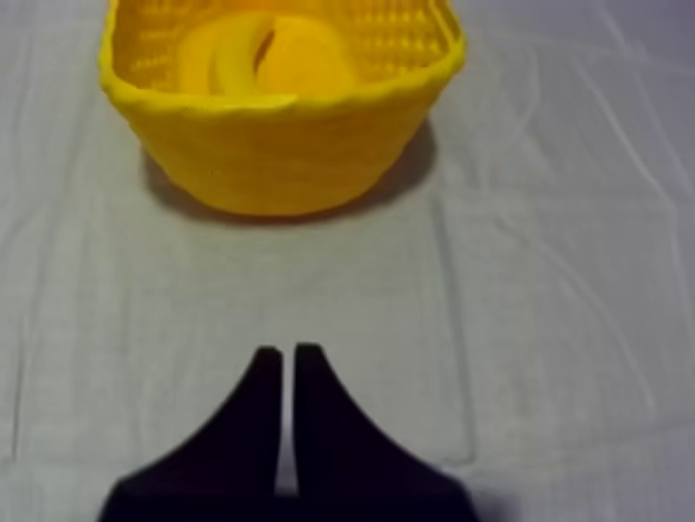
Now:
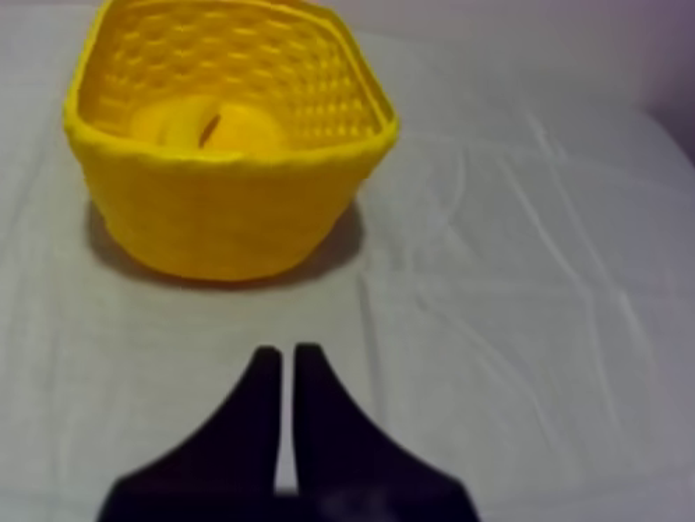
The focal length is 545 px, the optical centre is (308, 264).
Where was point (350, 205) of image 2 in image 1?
[421, 124]
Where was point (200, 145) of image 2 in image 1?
[254, 70]
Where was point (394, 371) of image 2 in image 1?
[472, 301]
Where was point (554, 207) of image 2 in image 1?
[634, 108]
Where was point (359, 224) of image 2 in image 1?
[431, 138]
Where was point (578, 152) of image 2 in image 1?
[656, 44]
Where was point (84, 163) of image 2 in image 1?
[129, 120]
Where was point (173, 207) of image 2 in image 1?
[229, 156]
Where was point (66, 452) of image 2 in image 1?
[145, 413]
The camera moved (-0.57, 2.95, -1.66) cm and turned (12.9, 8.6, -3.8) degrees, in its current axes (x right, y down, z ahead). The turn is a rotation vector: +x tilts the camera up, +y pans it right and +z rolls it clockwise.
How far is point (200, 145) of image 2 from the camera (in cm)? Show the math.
In image 1: (254, 70)
Lens distortion: too large to triangulate
Estimated depth ~ 39.6 cm
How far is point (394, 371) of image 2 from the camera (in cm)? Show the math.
In image 1: (472, 301)
Lens distortion: small
With the camera's turn undone = (472, 301) rotated by (-12.9, -8.6, 3.8) degrees = (384, 434)
Disparity in y = 434 - 371 = 63 px
Pixels from centre = 434 - 264 = 170 px
Depth = (focal length * move down - pixels from centre * move ahead) / disparity = (545 * 2.95 - 170 * (-1.66)) / 63 = (1607.75 - (-282.2)) / 63 = 1889.95 / 63 = 30.0 cm
